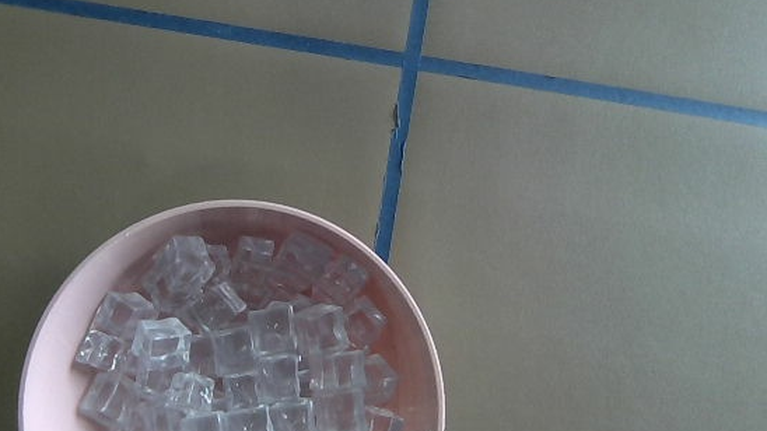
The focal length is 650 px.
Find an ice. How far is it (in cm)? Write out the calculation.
Pixel: (294, 426)
Edge pixels: (272, 428), (315, 423)
Span in the image = sqrt((315 - 272)^2 + (428 - 423)^2) = 43 px
Physical span: about 2.3 cm
Depth = focal length * physical span / span in the image = 650 * 2.3 / 43 = 34.8 cm
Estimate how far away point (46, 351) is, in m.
0.318
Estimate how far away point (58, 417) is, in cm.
33.5
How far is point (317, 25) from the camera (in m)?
0.419
